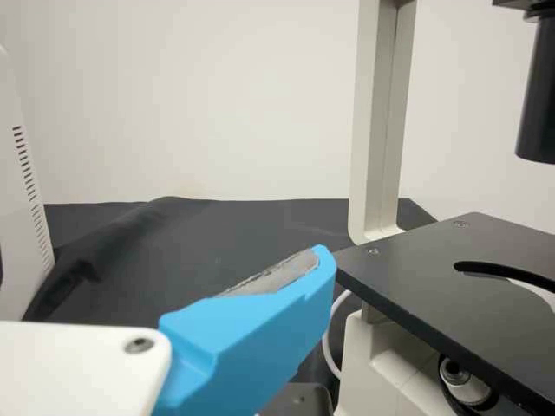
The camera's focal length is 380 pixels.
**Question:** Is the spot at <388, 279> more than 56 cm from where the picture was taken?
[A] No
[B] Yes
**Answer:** [A]

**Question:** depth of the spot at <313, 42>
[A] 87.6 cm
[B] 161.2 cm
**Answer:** [A]

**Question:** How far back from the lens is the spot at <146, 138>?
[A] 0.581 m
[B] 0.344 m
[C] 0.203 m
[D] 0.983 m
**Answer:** [D]

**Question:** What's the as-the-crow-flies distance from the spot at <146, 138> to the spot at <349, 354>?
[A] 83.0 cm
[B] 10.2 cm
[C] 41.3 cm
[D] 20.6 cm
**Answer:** [A]

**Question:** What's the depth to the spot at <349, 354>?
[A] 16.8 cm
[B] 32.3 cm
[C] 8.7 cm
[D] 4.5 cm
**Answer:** [B]

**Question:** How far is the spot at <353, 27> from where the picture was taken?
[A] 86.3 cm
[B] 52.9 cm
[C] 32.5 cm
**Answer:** [A]

